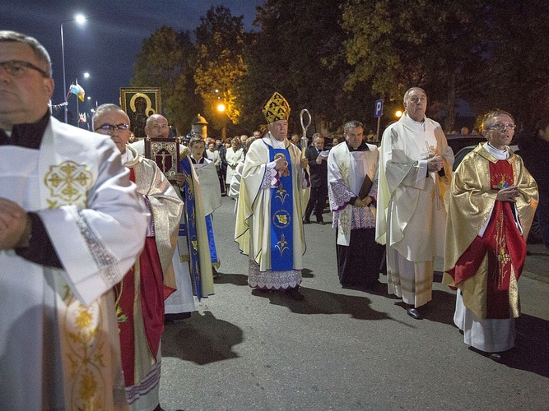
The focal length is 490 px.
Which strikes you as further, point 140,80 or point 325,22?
point 140,80

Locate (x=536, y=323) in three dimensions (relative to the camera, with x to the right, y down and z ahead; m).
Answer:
(2.78, 1.26, 5.30)

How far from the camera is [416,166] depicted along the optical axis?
5.53 metres

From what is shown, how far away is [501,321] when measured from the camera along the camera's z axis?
4466 millimetres

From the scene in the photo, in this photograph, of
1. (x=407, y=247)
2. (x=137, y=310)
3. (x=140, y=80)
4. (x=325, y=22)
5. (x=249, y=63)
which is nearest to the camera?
(x=137, y=310)

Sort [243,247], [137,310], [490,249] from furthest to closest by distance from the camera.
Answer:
[243,247] → [490,249] → [137,310]

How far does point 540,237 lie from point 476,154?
5.63 metres

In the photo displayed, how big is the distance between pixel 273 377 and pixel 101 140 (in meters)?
2.76

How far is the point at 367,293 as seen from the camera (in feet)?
21.1

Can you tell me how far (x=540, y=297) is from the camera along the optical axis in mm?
6198

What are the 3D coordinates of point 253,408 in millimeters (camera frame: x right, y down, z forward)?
(-148, 1458, 3529)

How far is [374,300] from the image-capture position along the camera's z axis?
6.15 metres

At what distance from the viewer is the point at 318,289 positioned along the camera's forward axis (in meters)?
6.62

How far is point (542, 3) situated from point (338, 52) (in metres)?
9.08

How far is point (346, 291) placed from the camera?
6535 mm

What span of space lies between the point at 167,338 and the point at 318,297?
213cm

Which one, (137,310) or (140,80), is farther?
(140,80)

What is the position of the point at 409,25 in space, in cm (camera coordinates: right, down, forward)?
(497, -662, 1821)

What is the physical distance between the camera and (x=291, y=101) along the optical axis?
2895 centimetres

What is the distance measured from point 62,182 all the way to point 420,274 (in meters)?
4.62

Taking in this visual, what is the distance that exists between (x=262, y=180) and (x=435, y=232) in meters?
2.19

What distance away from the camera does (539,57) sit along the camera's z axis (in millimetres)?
17055

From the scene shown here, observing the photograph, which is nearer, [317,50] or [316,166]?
[316,166]
